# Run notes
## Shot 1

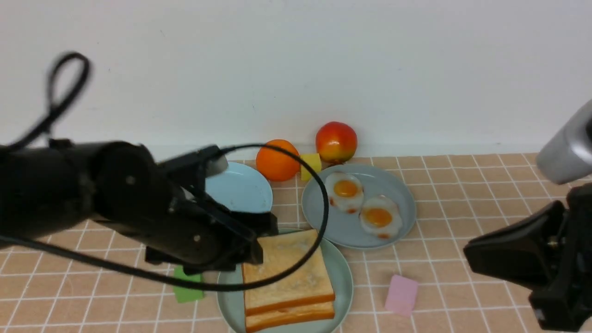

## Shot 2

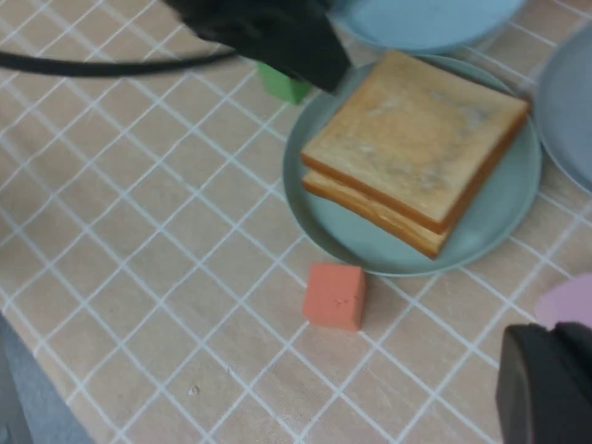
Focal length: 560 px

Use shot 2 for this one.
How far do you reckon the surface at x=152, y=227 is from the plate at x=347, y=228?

0.157 m

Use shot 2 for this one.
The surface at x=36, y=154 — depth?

0.511 m

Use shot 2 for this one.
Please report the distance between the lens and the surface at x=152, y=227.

0.454 m

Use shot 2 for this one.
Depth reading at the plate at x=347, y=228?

0.416 m

